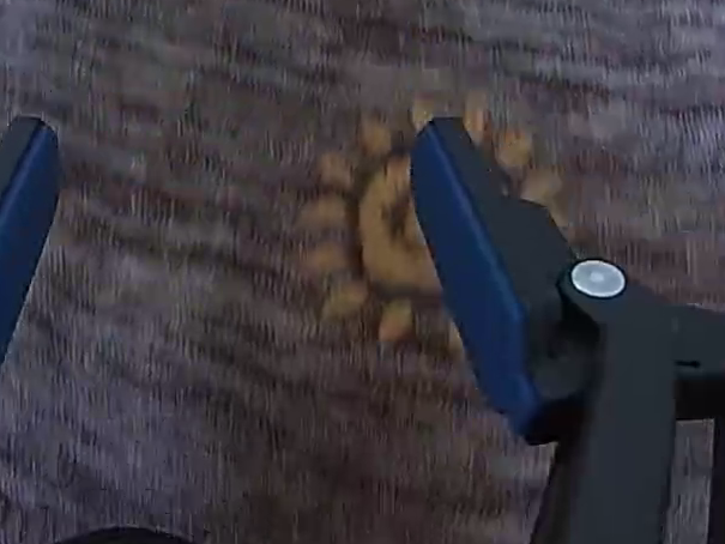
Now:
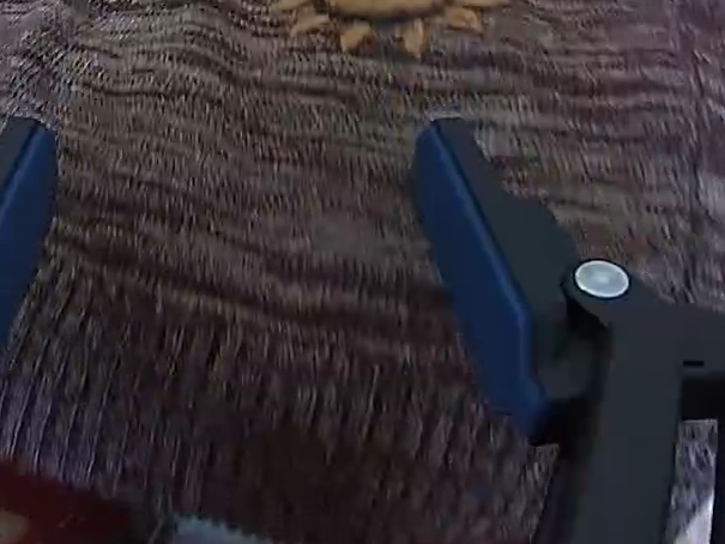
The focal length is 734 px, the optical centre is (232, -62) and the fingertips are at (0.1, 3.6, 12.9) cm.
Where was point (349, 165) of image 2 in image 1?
[379, 484]
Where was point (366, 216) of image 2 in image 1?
[392, 537]
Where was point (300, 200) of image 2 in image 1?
[328, 519]
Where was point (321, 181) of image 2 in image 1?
[350, 499]
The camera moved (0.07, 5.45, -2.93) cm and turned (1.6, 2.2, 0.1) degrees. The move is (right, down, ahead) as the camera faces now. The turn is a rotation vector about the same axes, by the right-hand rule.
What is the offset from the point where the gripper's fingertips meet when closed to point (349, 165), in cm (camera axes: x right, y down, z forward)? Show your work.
In image 1: (379, 484)
Lens distortion: too large to triangulate
Depth ≈ 12.6 cm
Right of the camera ≈ 2.1 cm
Down from the camera ≈ 4.1 cm
From the fingertips = (right, down, depth) - fingertips = (2.1, 4.1, 12.6) - (0.1, 3.6, 12.9) = (2.0, 0.5, -0.3) cm
Is that point where the fingertips would close? yes
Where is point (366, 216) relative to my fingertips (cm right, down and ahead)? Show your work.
In image 1: (392, 537)
Lens distortion: too large to triangulate
Depth ≈ 11.8 cm
Right of the camera ≈ 2.3 cm
Down from the camera ≈ 4.8 cm
From the fingertips = (right, down, depth) - fingertips = (2.3, 4.8, 11.8) - (0.1, 3.6, 12.9) = (2.2, 1.2, -1.1) cm
Is that point where the fingertips would close? maybe
